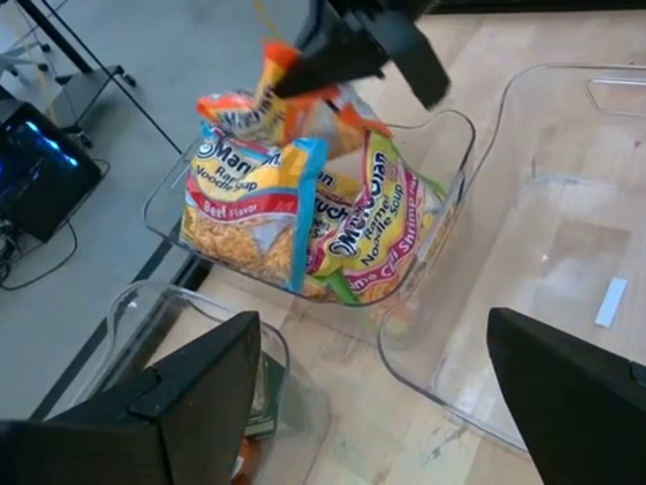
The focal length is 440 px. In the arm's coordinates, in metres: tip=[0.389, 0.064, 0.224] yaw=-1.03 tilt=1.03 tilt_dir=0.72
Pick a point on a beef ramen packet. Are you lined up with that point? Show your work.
Beef ramen packet: pixel (250, 181)
Where the gripper would land if it went straight down: (448, 482)
Offset right in the picture ≈ -0.109 m
Offset up in the picture ≈ 0.195 m
Picture right, in the arm's axes = (cos(yaw), sin(yaw)) = (cos(-1.03), sin(-1.03)) = (0.515, -0.857)
Picture up, in the arm's axes = (-sin(yaw), cos(yaw)) = (0.857, 0.515)
Move = offset right × picture right + offset up × picture up = -0.109 × (0.515, -0.857) + 0.195 × (0.857, 0.515) = (0.111, 0.194) m
Goal = tip + move = (0.389, 0.064) + (0.111, 0.194) = (0.500, 0.258) m
Distance to move = √(0.111² + 0.194²) = 0.224 m
Lined up (within 0.02 m)? 0.224 ≥ 0.02, so no
